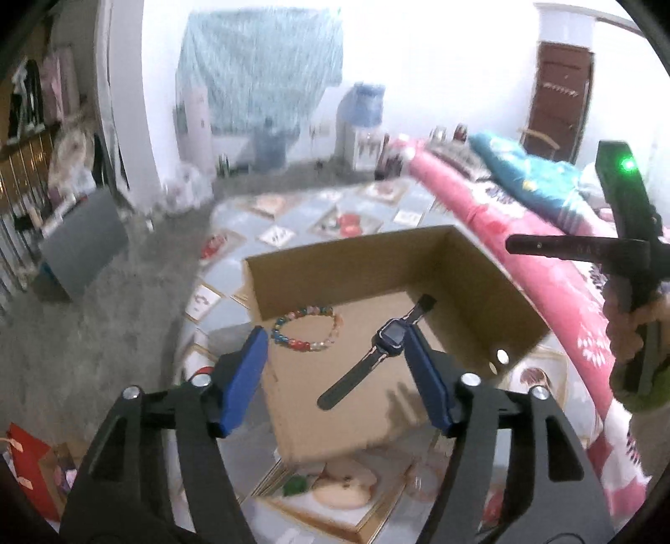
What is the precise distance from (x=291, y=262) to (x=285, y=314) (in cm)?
9.0

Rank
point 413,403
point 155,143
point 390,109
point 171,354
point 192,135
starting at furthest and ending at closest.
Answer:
point 390,109
point 192,135
point 155,143
point 171,354
point 413,403

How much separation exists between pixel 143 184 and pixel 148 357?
128.9 centimetres

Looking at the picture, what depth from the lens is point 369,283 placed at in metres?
0.378

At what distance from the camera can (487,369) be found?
298 mm

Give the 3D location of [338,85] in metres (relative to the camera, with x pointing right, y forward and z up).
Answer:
(0.015, 1.732, 1.488)

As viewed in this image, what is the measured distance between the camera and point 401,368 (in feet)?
0.999

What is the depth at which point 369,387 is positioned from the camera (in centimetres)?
28.5

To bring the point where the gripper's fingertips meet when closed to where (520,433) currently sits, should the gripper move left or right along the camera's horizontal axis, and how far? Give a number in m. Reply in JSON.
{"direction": "right", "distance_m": 0.058}

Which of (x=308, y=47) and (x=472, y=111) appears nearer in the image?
(x=308, y=47)

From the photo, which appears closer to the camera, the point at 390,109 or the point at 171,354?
the point at 171,354

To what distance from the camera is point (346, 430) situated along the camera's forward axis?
24.4cm

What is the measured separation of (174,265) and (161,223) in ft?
1.681

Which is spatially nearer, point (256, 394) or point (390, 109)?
point (256, 394)

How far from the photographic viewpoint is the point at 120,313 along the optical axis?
2.780ft

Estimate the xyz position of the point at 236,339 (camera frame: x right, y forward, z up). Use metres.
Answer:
(-0.138, 0.324, -0.100)

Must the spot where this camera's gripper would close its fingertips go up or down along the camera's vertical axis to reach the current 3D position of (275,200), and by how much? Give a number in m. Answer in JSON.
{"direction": "up", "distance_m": 0.201}

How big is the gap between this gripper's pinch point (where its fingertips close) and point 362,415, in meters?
0.188

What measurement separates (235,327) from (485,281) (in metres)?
0.354

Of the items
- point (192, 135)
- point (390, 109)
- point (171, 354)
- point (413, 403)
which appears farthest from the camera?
point (390, 109)

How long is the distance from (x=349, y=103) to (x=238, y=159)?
3.456 ft

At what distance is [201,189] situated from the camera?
62.16 inches

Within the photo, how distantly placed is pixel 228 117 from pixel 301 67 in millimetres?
710

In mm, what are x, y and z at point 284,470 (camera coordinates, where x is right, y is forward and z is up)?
(-56, 205, -217)

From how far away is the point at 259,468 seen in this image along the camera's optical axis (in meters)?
0.203

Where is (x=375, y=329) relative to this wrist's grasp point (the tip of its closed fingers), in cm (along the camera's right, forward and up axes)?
(5.4, 22.0, -5.4)

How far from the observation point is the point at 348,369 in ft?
0.995
